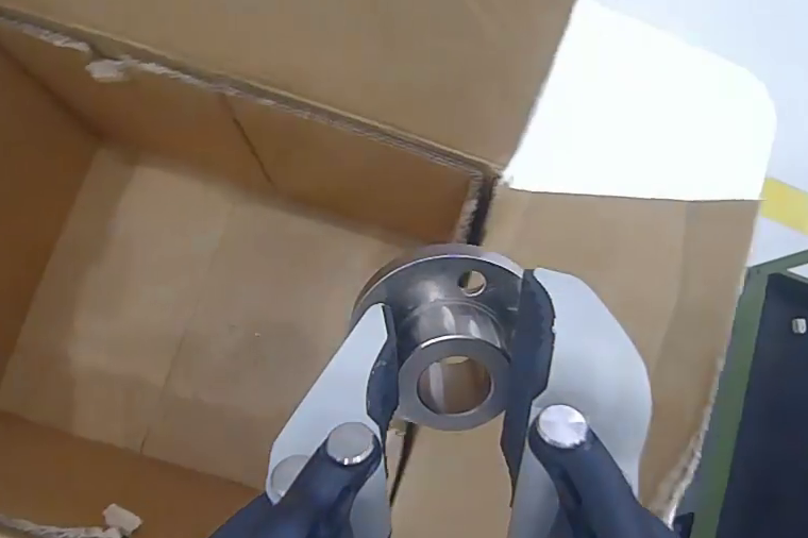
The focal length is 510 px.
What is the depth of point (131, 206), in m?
0.392
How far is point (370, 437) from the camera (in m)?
0.089
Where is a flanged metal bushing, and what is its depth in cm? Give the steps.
Location: (450, 300)
Edges: (420, 424), (444, 245)
Apparent span = √((444 - 420)² + (424 - 245)²) = 181 px
Physical span ≈ 4.7 cm
Depth = focal length × physical span / apparent span = 510 × 4.7 / 181 = 13.2 cm
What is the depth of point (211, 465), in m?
0.380
